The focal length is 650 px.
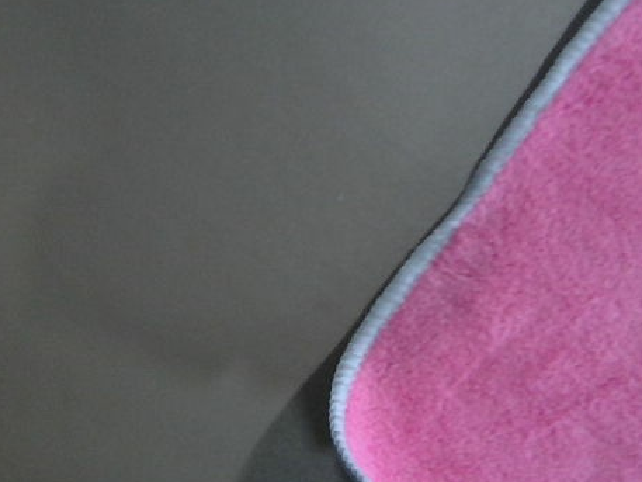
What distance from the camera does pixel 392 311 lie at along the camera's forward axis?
19.2cm

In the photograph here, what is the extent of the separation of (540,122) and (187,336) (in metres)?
0.122

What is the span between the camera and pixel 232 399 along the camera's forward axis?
19.4 cm

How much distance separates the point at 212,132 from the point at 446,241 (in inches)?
2.97

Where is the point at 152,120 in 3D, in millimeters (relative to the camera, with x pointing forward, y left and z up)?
(189, 48, 35)

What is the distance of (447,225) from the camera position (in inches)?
7.62

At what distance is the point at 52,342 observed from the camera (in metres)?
0.190

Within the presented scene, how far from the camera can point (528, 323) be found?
0.639 ft

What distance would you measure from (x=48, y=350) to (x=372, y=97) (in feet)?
0.390

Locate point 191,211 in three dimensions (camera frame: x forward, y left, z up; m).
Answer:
(0.191, 0.037, 0.009)

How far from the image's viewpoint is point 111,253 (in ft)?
0.624

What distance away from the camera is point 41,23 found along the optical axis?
186 mm

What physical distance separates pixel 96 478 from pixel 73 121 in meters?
0.103

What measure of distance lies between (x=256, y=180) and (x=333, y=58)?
43 millimetres

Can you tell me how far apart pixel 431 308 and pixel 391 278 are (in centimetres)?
1.5

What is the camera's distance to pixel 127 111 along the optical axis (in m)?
0.189

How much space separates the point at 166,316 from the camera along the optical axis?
0.192 meters

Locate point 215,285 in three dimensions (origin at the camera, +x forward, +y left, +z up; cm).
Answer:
(19.2, 3.1, -1.3)
